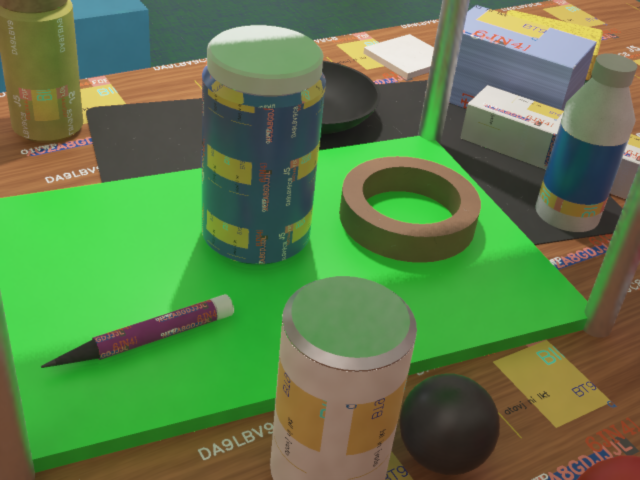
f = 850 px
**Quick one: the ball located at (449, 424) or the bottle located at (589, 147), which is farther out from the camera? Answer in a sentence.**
It would be the bottle.

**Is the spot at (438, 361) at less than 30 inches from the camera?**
yes

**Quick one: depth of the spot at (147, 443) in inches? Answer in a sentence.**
It's roughly 19.4 inches from the lens.

